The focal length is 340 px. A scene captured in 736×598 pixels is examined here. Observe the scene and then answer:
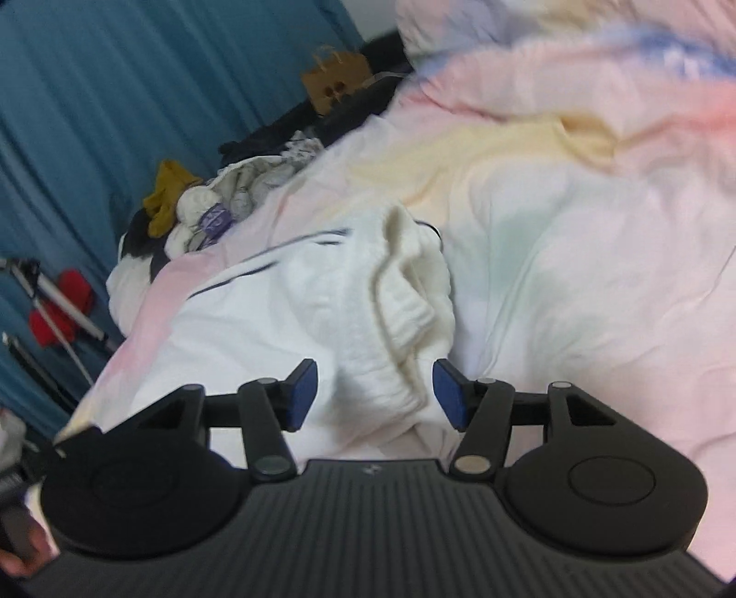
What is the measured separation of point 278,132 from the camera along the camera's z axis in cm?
137.4

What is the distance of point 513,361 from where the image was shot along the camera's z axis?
0.207m

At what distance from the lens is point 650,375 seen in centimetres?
14.5

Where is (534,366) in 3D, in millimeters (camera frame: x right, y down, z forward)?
(100, 49, 194)

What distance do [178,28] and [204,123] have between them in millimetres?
525

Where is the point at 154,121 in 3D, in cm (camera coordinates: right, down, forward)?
(-97.4, -74.2, 115.0)

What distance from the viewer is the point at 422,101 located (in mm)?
587

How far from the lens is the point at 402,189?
1.274 ft

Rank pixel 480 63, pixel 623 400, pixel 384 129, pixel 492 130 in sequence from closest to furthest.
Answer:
pixel 623 400
pixel 492 130
pixel 480 63
pixel 384 129

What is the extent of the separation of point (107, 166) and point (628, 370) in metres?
1.724

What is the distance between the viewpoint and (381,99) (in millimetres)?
918

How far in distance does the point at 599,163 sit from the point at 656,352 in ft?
0.682

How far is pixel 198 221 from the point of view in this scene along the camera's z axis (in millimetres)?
980

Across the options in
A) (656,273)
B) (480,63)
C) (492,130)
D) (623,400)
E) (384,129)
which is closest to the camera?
(623,400)

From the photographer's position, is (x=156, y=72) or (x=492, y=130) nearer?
(x=492, y=130)

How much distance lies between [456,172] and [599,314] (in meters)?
0.222

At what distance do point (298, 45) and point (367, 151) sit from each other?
4.402ft

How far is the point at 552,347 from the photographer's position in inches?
7.48

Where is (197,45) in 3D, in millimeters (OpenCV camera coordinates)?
(-809, -1110, 1106)

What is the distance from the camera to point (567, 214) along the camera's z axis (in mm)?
239

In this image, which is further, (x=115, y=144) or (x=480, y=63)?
(x=115, y=144)

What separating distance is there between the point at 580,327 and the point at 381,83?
3.218 ft
